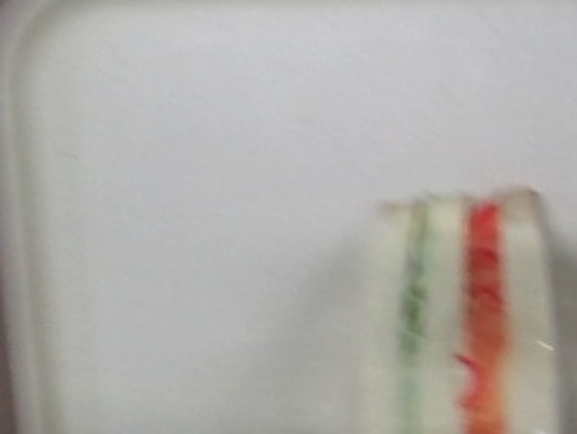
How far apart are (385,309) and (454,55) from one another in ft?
0.26

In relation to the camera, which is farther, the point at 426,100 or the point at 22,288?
the point at 22,288

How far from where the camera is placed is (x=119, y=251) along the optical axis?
276mm

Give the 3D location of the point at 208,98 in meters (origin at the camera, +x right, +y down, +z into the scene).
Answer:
(-0.023, -0.035, 0.263)

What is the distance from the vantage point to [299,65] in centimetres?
25.5

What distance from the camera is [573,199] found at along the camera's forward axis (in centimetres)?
24.0

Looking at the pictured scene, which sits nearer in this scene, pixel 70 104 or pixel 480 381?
pixel 480 381

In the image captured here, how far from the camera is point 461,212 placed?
236 mm

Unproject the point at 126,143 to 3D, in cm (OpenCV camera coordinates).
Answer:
(-4.9, -2.2, 27.1)

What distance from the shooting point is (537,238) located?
0.733 feet

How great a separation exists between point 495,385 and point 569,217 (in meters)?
0.07

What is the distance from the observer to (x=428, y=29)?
245 mm

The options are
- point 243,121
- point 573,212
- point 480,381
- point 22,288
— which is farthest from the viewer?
point 22,288

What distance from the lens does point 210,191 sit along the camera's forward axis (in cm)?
26.6

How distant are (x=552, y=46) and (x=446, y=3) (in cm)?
3.3

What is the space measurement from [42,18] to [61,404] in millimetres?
122

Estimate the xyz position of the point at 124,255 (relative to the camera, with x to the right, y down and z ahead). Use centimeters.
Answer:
(-5.1, 1.3, 27.6)

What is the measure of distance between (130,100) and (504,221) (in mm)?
120

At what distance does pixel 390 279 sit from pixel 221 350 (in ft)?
0.24

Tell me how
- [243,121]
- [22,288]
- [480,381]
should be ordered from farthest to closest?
[22,288], [243,121], [480,381]

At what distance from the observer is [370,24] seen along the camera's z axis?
24.9 cm

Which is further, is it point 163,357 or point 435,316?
point 163,357

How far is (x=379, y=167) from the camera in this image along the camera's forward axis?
0.830 ft
